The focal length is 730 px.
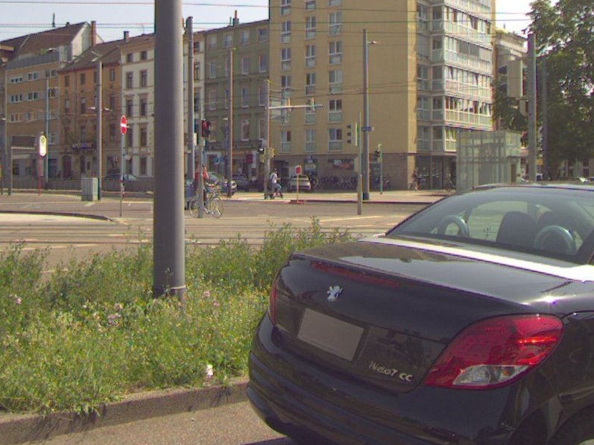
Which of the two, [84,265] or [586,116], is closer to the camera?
[84,265]

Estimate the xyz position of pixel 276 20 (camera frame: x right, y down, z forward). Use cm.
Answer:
(-202, -1997, 7439)

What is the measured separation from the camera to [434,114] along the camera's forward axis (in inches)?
2757

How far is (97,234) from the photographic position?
15.7 m

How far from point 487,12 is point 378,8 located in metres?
19.7

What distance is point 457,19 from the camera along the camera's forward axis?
237ft

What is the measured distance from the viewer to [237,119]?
7815 cm

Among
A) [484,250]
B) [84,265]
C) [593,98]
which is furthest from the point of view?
[593,98]

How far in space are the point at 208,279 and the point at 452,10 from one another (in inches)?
2700

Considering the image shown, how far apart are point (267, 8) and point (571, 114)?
99.2 feet

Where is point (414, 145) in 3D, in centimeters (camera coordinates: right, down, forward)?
(1051, -680, 6843)

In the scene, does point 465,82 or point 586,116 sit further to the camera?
point 465,82

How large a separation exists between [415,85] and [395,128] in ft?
14.9

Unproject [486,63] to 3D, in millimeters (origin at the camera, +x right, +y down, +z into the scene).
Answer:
(19482, -15928, 78219)

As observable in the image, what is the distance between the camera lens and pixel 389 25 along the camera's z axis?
67.0 m

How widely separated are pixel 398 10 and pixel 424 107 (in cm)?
921

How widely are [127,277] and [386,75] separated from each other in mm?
62179

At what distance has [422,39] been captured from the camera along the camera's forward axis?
69.5 m

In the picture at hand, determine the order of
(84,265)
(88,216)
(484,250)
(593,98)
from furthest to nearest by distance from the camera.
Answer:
(593,98)
(88,216)
(84,265)
(484,250)

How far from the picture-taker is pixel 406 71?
67030 mm

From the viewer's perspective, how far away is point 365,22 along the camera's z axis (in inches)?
2689

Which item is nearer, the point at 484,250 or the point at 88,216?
the point at 484,250

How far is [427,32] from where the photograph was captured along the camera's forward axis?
69978 mm
